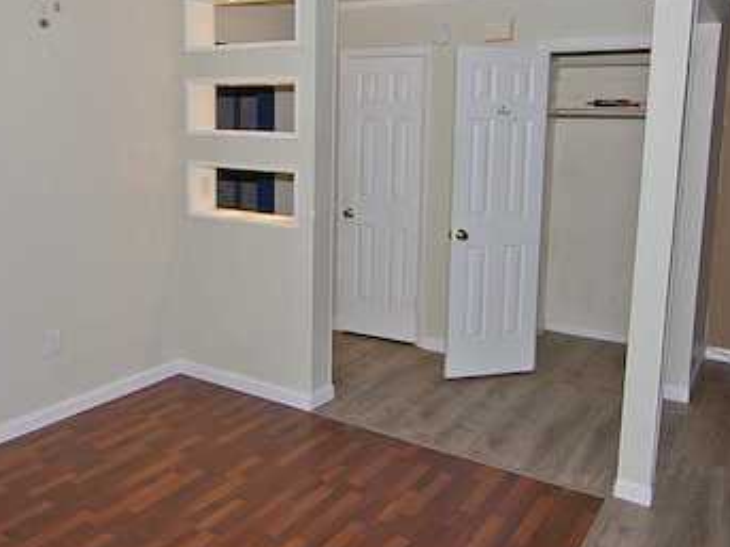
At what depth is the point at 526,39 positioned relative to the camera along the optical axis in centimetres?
437

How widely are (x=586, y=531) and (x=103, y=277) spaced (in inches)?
110

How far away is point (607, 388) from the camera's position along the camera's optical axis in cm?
438

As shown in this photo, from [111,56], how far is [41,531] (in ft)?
7.92

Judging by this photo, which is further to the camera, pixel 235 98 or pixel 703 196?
pixel 235 98

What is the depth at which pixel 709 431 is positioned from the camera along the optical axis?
12.6 ft

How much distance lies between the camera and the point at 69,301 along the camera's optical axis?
368 cm

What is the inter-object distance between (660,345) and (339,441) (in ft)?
5.41

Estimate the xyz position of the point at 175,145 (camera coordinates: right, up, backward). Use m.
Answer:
(-1.20, 0.81, -4.16)

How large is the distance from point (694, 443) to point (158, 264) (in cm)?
319

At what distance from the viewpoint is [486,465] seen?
136 inches

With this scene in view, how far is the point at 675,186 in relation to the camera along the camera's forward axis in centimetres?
284

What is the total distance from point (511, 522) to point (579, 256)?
8.99ft

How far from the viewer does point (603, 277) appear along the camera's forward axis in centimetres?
518

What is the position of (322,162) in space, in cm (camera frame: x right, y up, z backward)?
(-24, 63, -375)

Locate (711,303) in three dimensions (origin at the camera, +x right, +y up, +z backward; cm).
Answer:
(243, -19, -484)

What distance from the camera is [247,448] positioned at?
353 centimetres

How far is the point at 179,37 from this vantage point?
4018 millimetres

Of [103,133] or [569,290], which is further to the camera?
[569,290]

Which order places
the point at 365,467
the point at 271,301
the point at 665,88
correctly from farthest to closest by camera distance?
the point at 271,301 → the point at 365,467 → the point at 665,88

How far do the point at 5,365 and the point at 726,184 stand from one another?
15.0 ft

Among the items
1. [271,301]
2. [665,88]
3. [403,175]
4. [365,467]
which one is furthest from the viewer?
[403,175]

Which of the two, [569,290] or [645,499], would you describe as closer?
[645,499]
